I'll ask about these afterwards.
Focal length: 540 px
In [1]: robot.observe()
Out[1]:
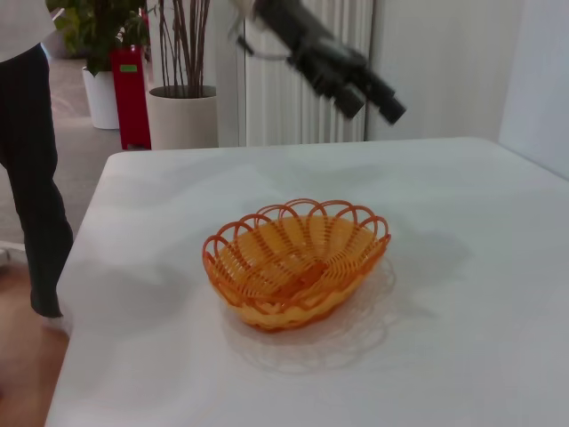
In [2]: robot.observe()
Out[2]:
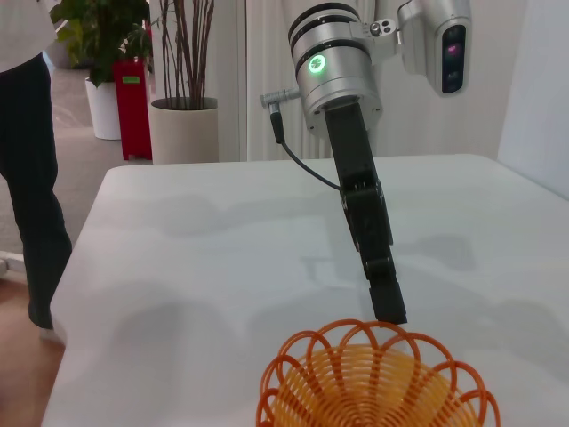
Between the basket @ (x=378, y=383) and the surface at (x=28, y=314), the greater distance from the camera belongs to the surface at (x=28, y=314).
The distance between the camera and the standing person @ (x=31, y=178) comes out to 1.195m.
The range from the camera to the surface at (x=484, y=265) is 0.522m.
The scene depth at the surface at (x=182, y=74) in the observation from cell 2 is 2.031m.
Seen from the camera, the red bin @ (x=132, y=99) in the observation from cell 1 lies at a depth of 2.547m.
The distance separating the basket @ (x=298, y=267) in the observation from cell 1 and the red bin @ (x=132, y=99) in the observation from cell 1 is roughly 2.292m.
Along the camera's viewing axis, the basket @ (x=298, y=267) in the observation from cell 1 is 0.462m out.
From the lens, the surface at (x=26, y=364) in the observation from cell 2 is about 1.342m away.
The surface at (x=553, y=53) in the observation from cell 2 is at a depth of 0.716m.
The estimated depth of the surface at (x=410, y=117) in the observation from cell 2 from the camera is 1.343m.
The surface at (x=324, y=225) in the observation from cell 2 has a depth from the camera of 0.611m.
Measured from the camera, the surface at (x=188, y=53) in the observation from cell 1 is 1.984m away.
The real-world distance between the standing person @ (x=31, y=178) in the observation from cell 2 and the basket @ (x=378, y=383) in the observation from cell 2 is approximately 1.074m.
